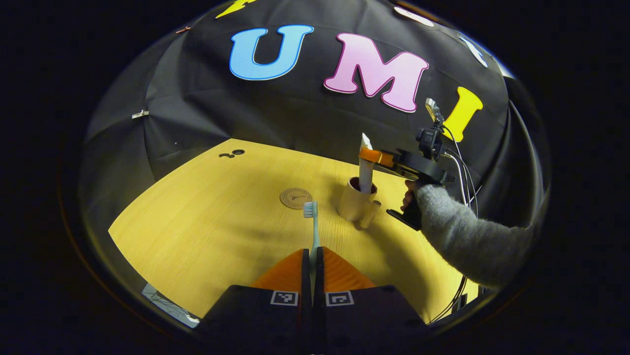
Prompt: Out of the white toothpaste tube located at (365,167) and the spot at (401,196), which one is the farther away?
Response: spot at (401,196)

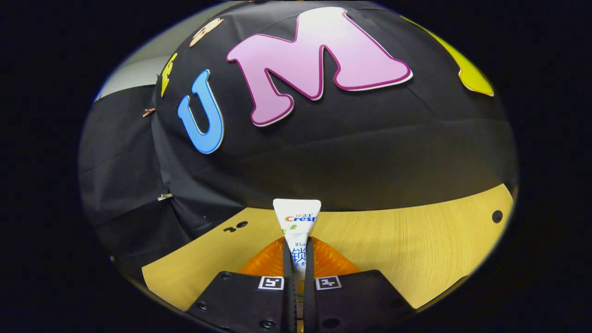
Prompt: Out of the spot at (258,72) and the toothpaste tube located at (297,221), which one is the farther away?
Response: spot at (258,72)

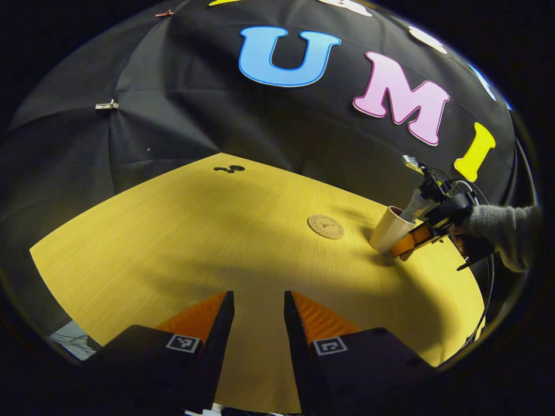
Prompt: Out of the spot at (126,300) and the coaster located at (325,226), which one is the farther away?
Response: coaster located at (325,226)

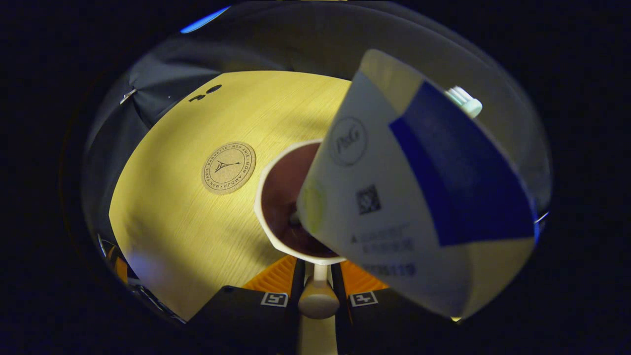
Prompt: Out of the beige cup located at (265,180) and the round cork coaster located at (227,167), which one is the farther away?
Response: round cork coaster

